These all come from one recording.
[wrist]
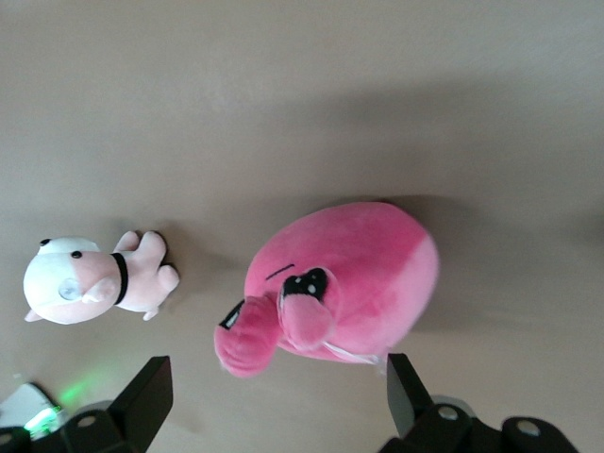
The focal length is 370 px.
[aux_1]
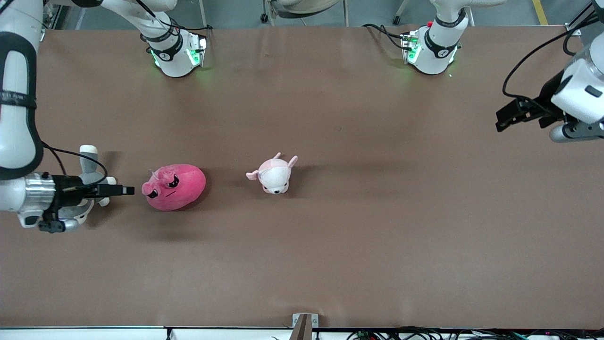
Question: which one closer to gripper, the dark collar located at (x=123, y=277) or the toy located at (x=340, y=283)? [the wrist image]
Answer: toy

